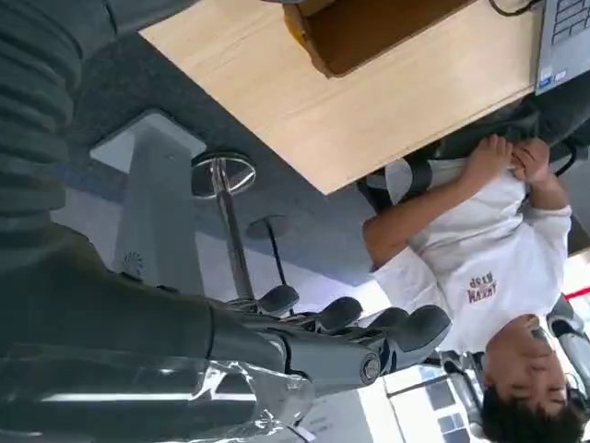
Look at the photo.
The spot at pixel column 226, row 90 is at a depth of 1.4 ft.
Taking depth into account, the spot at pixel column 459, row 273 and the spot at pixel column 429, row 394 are 17.2 ft apart.
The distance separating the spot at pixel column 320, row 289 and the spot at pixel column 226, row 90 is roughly 12.7 ft.
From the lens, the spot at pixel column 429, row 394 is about 17.8 ft away.
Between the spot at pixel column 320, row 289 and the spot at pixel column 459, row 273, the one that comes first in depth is the spot at pixel column 459, row 273.
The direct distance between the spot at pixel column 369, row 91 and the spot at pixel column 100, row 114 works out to 4.0 ft.
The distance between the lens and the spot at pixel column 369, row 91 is 1.6 ft.
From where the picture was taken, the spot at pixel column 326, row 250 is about 10.6 ft away.
